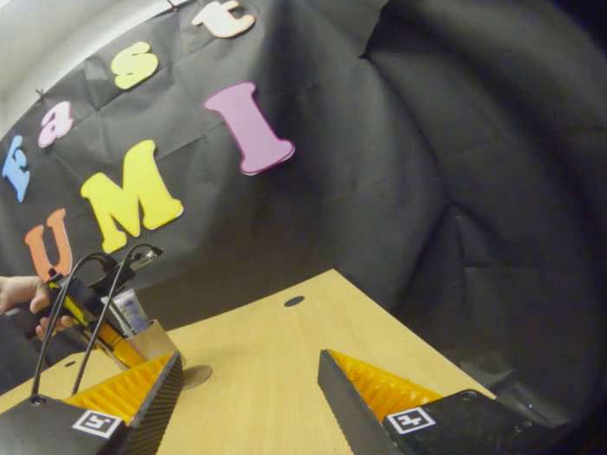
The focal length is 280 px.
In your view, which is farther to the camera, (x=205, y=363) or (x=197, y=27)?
(x=197, y=27)

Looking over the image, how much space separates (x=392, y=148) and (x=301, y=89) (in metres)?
0.331

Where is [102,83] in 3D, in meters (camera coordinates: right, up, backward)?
(-0.812, 0.723, -0.789)

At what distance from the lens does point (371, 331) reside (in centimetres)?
37.0

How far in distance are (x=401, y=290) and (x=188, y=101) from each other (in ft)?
3.074

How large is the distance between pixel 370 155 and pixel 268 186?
11.61 inches

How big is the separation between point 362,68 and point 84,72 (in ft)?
4.052

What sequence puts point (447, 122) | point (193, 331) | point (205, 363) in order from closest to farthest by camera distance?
point (205, 363), point (447, 122), point (193, 331)

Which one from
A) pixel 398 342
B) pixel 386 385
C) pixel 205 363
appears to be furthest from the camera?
pixel 205 363

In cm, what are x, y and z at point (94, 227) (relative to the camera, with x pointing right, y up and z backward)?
(-73.9, 0.4, -78.3)

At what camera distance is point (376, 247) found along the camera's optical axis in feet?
2.396

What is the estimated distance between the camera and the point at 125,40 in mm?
794

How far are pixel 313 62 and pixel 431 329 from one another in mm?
990

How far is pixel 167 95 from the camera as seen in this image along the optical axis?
79.3 centimetres

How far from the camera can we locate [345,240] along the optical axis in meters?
0.753

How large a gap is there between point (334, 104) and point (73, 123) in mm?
1078

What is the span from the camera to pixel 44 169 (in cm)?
80.4

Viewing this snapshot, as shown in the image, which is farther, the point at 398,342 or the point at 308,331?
the point at 308,331

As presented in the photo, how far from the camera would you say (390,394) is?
9.2cm

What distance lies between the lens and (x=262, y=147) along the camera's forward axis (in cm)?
72.3

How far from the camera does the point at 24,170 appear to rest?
0.806 metres

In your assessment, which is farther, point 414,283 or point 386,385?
point 414,283

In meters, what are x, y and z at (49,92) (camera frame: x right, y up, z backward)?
(-1.274, 0.848, -0.807)
